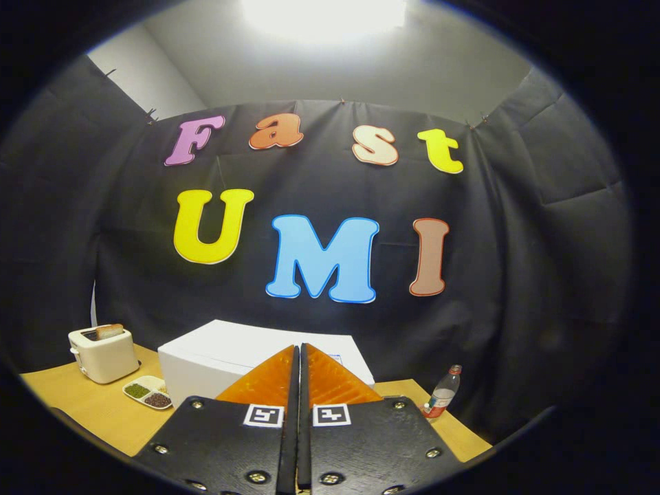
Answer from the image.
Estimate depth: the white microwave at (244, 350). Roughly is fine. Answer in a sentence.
That's 37 centimetres.
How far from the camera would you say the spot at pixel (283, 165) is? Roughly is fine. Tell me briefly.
Roughly 73 centimetres from the viewpoint.
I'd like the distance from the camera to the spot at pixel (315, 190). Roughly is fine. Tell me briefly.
Maybe 71 centimetres.
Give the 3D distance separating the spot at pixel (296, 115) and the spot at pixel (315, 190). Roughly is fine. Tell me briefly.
Around 45 centimetres.
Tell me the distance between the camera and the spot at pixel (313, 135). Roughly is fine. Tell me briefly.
Estimated at 77 centimetres.
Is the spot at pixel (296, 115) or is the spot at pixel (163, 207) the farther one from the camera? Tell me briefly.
the spot at pixel (296, 115)
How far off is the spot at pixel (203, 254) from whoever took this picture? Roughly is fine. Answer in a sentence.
It's about 64 centimetres away.
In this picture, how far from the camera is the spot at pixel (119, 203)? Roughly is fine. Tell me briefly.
63 centimetres or so.
